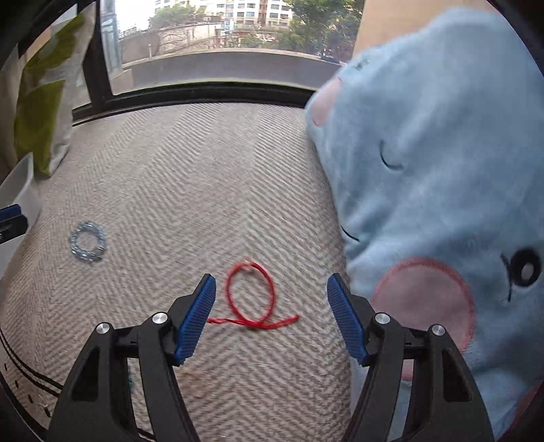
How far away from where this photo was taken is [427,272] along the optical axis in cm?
8.3

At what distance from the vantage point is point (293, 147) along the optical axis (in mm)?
296

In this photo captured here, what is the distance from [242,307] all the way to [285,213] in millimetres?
108

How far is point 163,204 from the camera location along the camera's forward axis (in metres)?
0.22

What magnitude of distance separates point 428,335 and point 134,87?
67.0 cm

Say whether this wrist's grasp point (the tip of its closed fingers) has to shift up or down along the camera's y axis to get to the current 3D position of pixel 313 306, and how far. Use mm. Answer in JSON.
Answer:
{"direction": "down", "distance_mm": 34}

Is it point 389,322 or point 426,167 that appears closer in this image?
point 389,322

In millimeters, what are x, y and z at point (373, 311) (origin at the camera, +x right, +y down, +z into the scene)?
(47, 39, 79)

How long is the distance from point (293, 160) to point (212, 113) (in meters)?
0.20

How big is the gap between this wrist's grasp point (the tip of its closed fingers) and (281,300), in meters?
0.05

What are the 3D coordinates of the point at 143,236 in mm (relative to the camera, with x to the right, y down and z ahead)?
(-134, 11, 193)

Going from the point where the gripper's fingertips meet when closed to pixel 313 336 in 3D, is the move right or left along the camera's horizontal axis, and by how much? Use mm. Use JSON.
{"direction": "right", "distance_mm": 36}

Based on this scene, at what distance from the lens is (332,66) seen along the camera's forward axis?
0.36 metres

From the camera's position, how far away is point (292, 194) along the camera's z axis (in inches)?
9.49

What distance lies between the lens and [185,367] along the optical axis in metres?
0.13

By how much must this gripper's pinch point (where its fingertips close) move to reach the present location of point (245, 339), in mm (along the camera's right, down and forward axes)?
(-20, 55, 21)

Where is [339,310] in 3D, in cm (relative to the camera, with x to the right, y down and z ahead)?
(3.6, 4.3, 9.6)

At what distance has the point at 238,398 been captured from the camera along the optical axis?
0.394 feet

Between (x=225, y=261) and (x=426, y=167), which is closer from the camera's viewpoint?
(x=426, y=167)

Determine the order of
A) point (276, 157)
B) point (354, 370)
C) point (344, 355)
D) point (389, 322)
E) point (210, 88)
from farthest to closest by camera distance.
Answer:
point (210, 88)
point (276, 157)
point (344, 355)
point (354, 370)
point (389, 322)

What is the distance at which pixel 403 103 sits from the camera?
0.356 ft

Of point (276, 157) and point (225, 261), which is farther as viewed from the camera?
point (276, 157)

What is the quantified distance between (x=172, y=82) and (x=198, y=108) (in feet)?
0.49

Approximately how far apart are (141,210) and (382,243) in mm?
242

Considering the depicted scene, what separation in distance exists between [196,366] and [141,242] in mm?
133

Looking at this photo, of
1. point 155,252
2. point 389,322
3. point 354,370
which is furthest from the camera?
point 155,252

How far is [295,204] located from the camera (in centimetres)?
23.3
